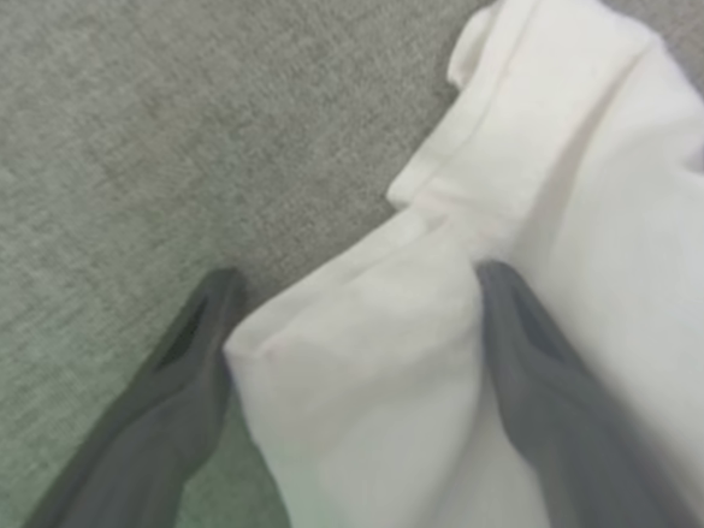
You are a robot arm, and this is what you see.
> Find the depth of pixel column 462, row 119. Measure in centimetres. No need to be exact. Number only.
9
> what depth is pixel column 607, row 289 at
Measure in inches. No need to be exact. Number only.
3
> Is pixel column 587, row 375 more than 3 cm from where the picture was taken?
yep
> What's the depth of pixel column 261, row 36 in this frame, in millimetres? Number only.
99
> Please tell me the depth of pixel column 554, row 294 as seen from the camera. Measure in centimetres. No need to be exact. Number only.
9
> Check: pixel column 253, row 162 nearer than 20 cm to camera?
yep
